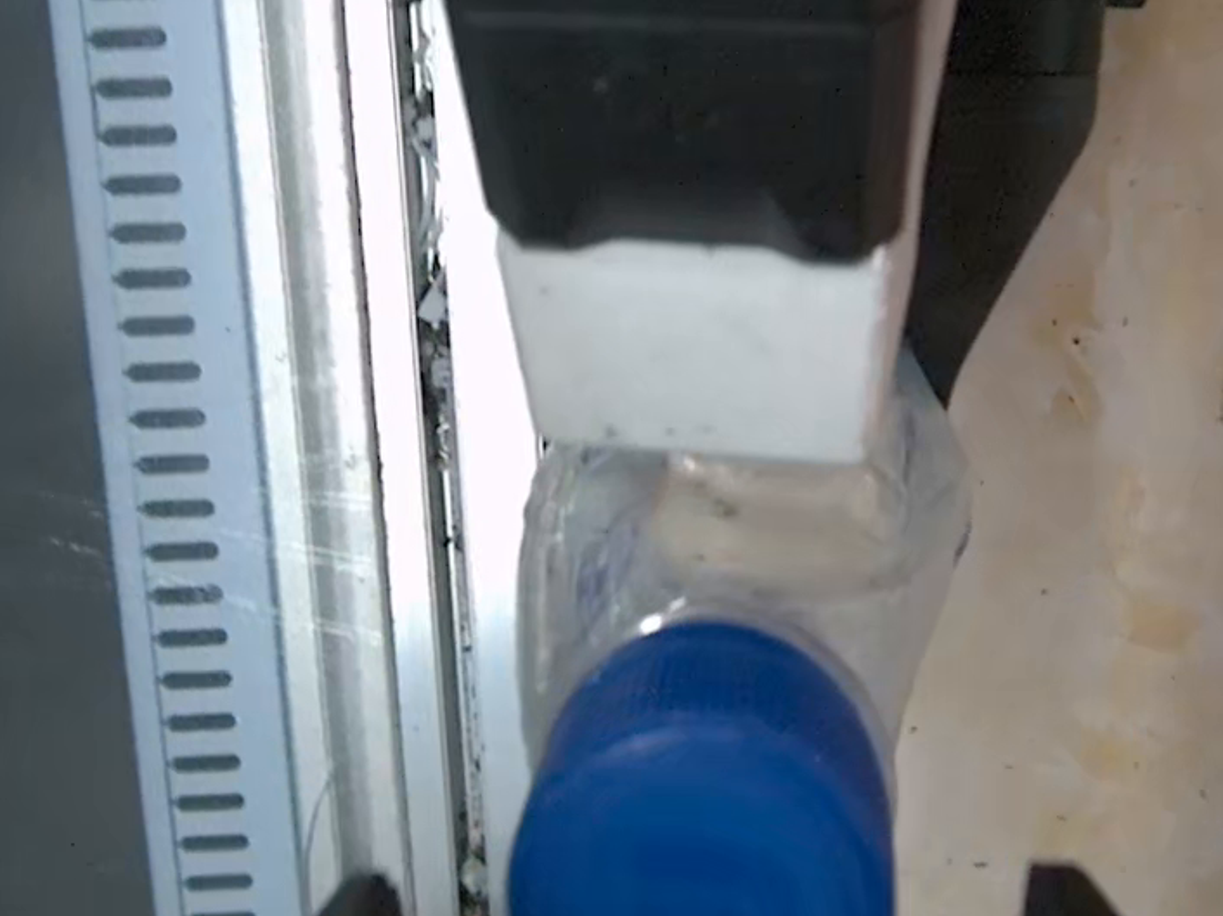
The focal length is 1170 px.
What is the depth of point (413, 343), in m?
0.296
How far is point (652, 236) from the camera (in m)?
0.084
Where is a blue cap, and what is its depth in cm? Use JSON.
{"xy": [697, 870], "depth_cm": 9.2}
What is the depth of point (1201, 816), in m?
0.321
